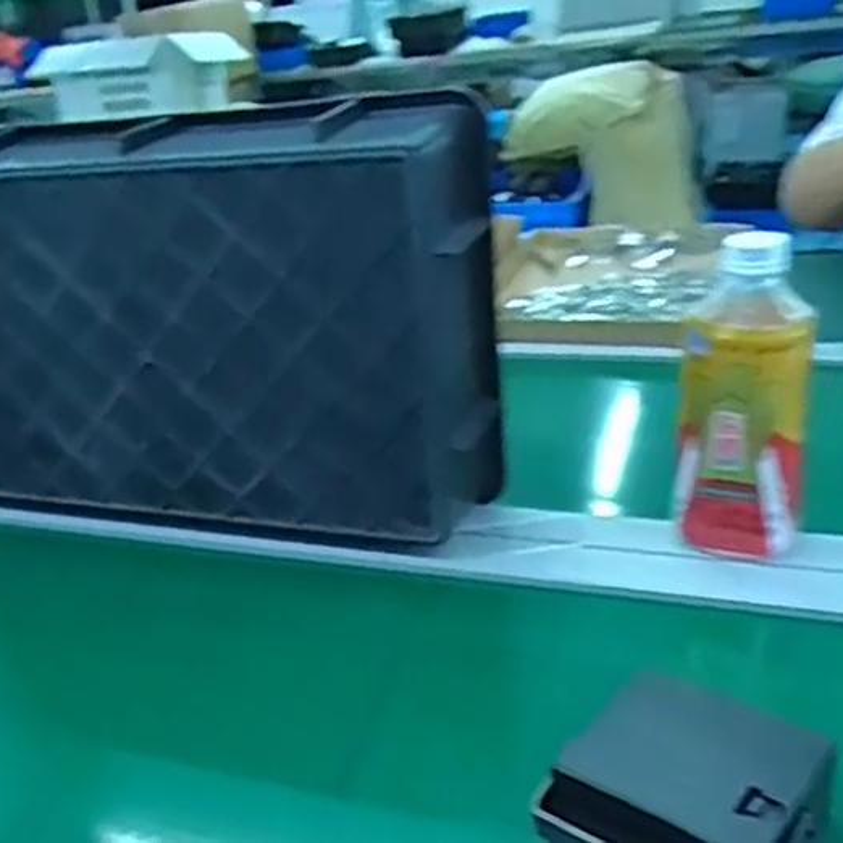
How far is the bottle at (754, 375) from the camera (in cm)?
58.4
